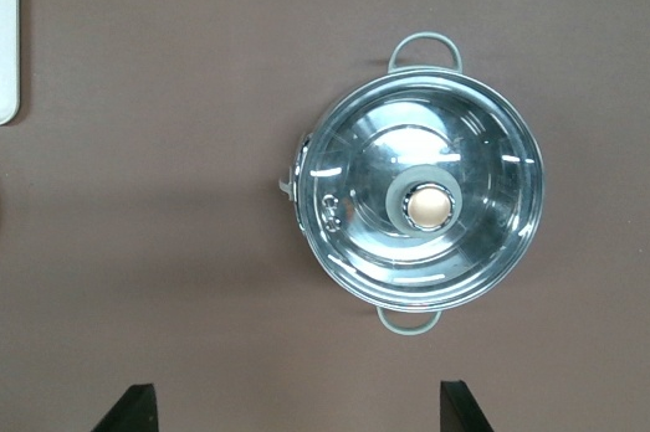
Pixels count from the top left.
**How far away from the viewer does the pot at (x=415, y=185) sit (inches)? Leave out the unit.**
17.0

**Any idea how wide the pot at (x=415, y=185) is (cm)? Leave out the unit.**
24.1

